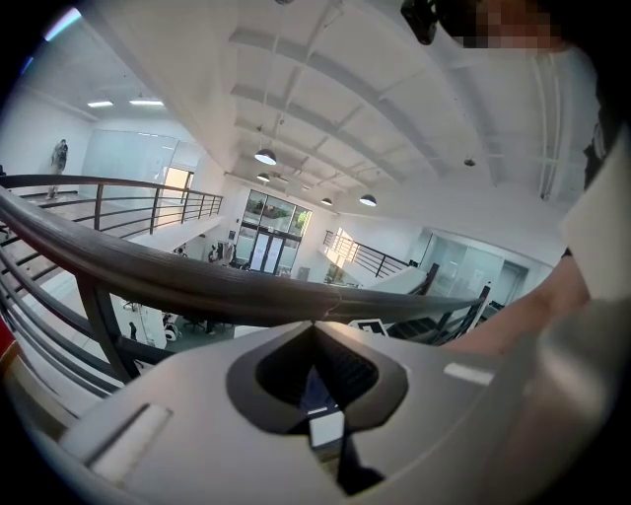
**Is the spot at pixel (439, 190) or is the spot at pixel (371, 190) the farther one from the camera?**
the spot at pixel (371, 190)

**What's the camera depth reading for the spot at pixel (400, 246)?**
about 4.36 meters

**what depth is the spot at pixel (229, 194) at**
about 6.23 meters

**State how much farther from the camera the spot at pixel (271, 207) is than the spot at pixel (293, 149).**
about 2.59 meters

